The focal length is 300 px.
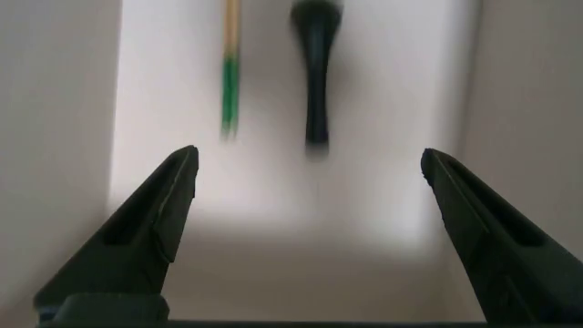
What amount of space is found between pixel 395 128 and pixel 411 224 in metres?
0.092

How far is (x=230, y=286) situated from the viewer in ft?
0.997

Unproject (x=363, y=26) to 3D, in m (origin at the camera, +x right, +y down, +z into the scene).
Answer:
(0.068, -0.128, 0.270)

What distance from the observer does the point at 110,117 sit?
0.287 metres

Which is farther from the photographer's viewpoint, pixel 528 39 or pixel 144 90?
pixel 144 90

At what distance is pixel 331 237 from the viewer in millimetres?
292

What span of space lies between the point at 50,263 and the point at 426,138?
1.126ft

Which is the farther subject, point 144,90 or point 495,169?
point 144,90

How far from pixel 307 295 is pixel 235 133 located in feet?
0.589

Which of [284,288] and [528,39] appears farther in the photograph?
[284,288]

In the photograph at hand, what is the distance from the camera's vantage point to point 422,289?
0.930 ft

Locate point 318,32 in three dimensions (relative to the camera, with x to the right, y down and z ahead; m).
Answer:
(0.025, -0.119, 0.263)

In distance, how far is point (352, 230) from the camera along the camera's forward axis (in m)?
0.287

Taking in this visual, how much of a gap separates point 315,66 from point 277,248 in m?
0.179

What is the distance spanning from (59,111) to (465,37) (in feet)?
1.136

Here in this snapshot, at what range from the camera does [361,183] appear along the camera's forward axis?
0.281 meters

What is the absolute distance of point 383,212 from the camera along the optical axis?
0.924 ft

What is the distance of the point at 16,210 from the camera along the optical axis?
21.0 cm

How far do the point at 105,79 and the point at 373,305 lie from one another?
339mm

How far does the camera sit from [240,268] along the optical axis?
0.302 meters

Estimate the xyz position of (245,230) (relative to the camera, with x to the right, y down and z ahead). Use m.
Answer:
(-0.045, 0.064, 0.296)
